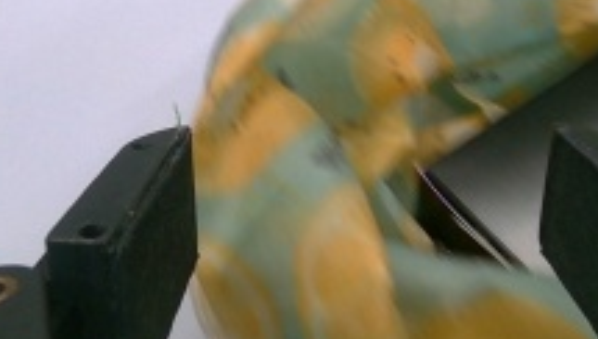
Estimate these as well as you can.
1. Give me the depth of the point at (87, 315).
That's 72 mm.
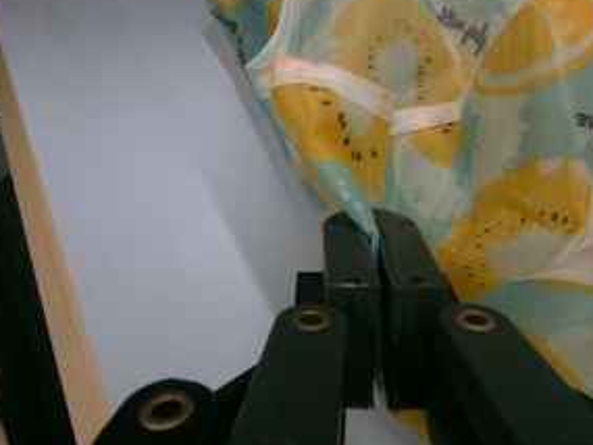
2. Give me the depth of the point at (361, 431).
That's 146 mm.
